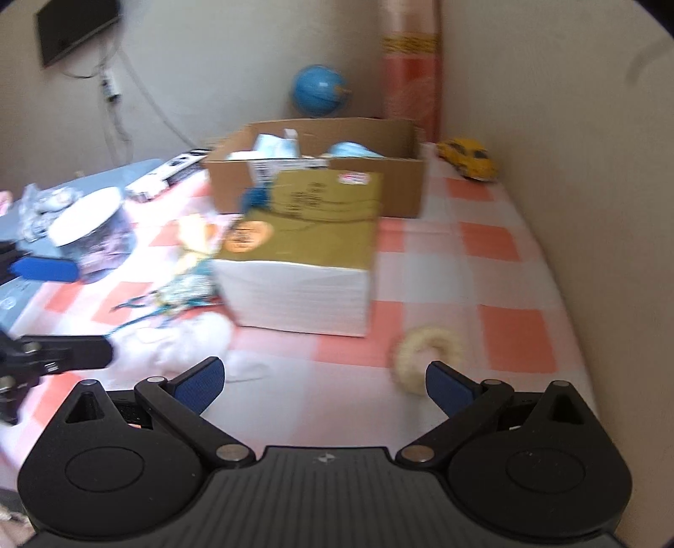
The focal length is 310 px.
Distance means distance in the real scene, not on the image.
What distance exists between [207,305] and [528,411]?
0.717 feet

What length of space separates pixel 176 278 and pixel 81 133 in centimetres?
190.8

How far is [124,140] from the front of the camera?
130.3 centimetres

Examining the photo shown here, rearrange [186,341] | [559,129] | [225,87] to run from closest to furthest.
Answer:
1. [186,341]
2. [559,129]
3. [225,87]

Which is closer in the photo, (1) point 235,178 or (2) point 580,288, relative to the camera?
(2) point 580,288

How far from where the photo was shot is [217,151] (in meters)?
0.314

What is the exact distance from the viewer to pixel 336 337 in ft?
0.668

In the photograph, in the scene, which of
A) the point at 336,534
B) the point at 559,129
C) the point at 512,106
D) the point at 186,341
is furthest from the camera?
the point at 512,106

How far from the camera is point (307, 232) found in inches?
7.38

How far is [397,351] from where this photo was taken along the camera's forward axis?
0.186 meters

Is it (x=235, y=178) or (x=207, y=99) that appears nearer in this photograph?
(x=235, y=178)

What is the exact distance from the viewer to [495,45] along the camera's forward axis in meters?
0.294

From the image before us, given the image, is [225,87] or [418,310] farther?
[225,87]

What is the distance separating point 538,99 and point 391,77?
1.994 feet

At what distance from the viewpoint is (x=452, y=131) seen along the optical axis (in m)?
0.625

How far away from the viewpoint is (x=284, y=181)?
247 millimetres

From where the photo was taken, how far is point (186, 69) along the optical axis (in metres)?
1.050

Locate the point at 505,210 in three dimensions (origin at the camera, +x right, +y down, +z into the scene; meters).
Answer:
(0.202, -0.089, 0.304)

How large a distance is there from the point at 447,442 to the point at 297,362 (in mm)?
142

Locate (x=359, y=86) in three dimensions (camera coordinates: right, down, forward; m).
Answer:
(0.137, -0.809, 1.062)

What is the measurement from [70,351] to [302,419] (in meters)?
0.127

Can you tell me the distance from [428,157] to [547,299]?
298 mm

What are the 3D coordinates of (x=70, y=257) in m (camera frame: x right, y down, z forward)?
(-0.279, -0.035, 0.259)
